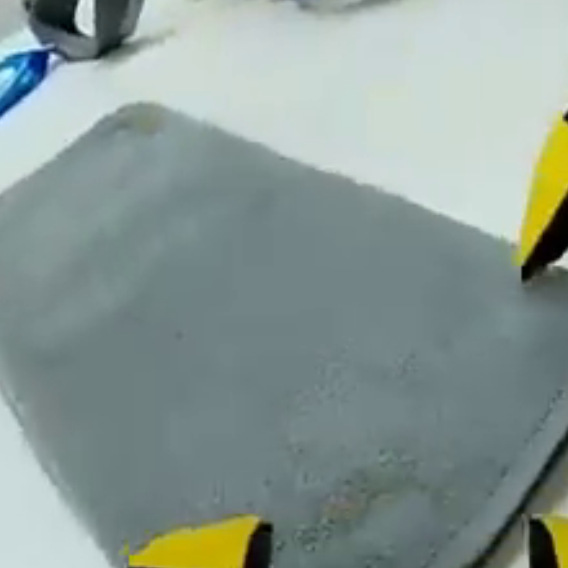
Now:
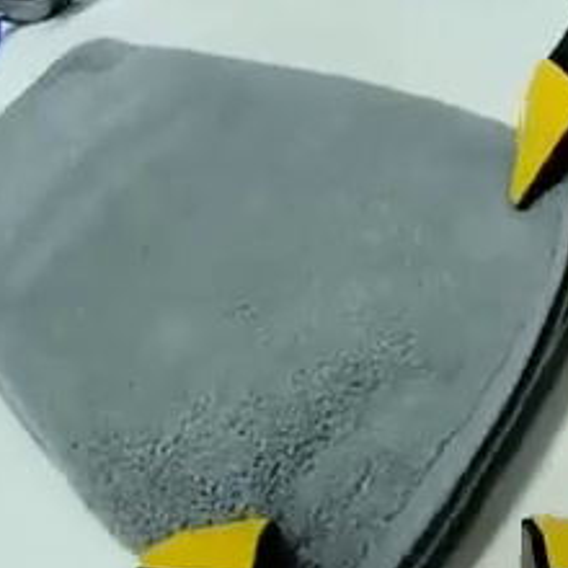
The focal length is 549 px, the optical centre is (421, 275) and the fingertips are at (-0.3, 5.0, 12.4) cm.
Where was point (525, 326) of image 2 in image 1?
[532, 443]
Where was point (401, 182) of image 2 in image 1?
[428, 297]
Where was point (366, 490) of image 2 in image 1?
out of view
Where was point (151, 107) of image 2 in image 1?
[189, 182]
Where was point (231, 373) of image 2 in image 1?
[250, 459]
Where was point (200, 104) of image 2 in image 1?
[236, 188]
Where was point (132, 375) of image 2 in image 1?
[156, 449]
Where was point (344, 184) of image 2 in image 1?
[376, 294]
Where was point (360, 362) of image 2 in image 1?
[367, 470]
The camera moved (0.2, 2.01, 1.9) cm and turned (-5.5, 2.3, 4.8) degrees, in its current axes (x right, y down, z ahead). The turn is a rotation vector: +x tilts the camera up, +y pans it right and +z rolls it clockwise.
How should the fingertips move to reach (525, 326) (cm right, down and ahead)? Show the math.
In image 1: (532, 443)
Lens distortion: too large to triangulate
Estimated depth ≈ 14.7 cm
Right of the camera = (x - centre x) * depth / focal length = (525 - 421) * 14.7 / 549 = 2.8 cm
Down from the camera = (y - centre y) * depth / focal length = (326 - 275) * 14.7 / 549 = 1.4 cm
From the fingertips = (right, down, depth) - fingertips = (2.8, 1.4, 14.7) - (-0.3, 5.0, 12.4) = (3.1, -3.6, 2.3) cm
Between the fingers? no
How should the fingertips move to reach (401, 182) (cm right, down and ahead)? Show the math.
In image 1: (428, 297)
Lens distortion: small
With the camera's turn undone = (428, 297) rotated by (5.5, -2.3, -4.8) degrees = (406, 245)
Shift in y = 245 - 182 = 63 px
Pixels from centre = 245 - 275 = -30 px
Depth = (focal length * move down - pixels from centre * move ahead) / shift = (549 * 2.01 - (-30) * 1.9) / 63 = (1103.49 - (-57)) / 63 = 1160.49 / 63 = 18.4 cm
Right of the camera = (x - centre x) * depth / focal length = (401 - 421) * 18.4 / 549 = -0.7 cm
Down from the camera = (y - centre y) * depth / focal length = (182 - 275) * 18.4 / 549 = -3.1 cm
From the fingertips = (right, down, depth) - fingertips = (-0.7, -3.1, 18.4) - (-0.3, 5.0, 12.4) = (-0.4, -8.1, 6.0) cm
Between the fingers? no
